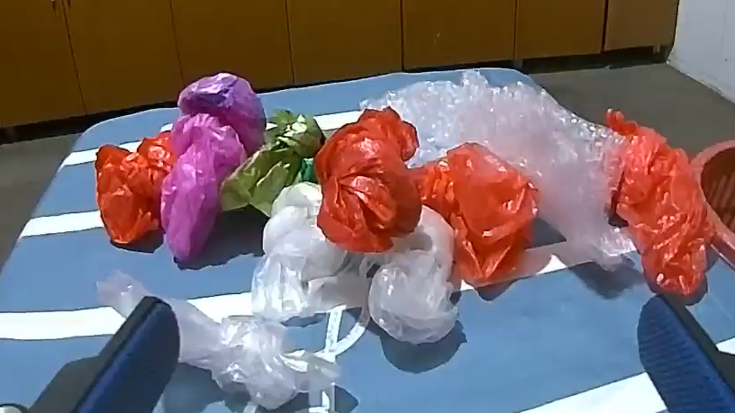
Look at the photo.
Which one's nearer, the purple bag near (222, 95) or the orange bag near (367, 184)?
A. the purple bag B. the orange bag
B
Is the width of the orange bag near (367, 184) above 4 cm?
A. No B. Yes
B
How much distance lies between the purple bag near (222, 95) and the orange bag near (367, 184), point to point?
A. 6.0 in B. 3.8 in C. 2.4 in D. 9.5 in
A
